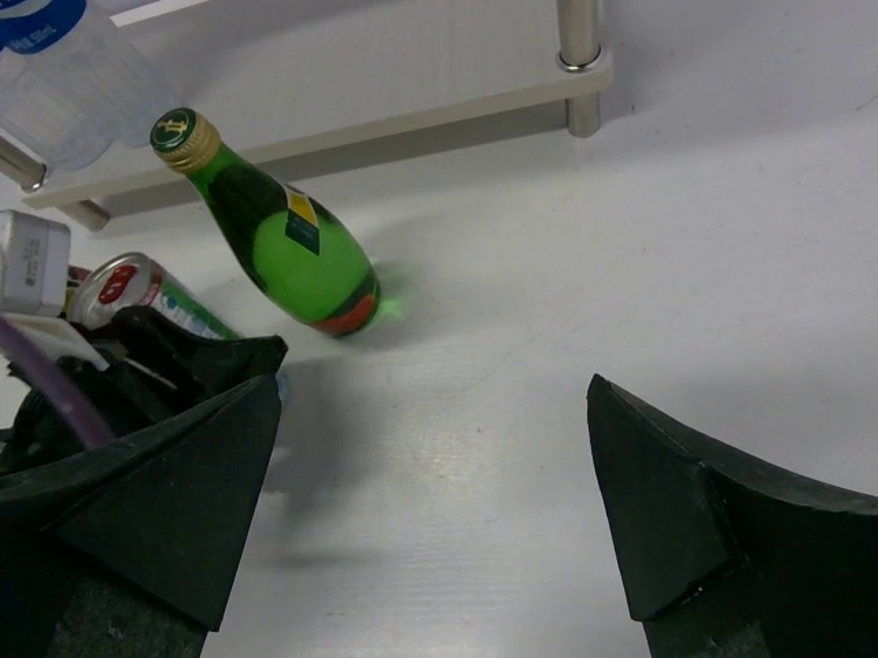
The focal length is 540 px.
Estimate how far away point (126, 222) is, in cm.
50.9
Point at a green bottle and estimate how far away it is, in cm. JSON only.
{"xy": [291, 246], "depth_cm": 29.7}
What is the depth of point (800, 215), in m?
0.340
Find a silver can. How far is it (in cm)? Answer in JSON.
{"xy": [132, 280], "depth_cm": 27.9}
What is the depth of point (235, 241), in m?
0.285
